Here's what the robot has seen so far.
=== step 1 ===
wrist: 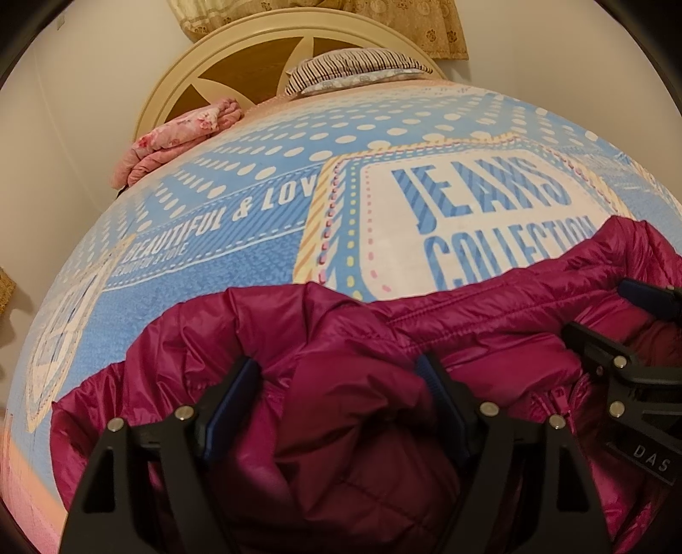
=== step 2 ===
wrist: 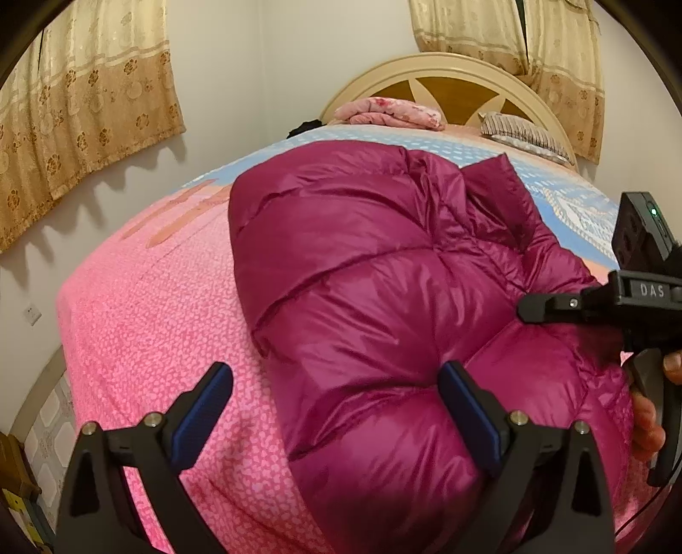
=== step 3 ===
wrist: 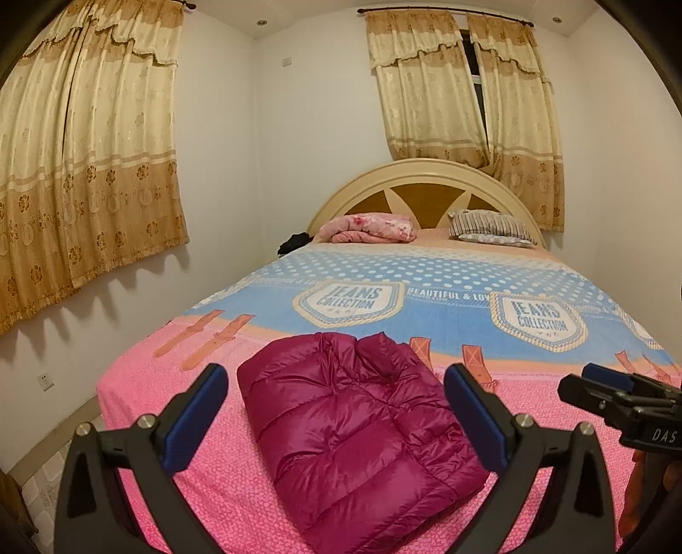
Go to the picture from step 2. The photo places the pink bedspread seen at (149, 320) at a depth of 20.4 centimetres.
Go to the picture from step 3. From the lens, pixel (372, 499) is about 16.6 centimetres away.
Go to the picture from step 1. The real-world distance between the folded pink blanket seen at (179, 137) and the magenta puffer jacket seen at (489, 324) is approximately 104.8 centimetres.
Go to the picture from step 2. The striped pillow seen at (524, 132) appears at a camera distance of 99.1 centimetres.
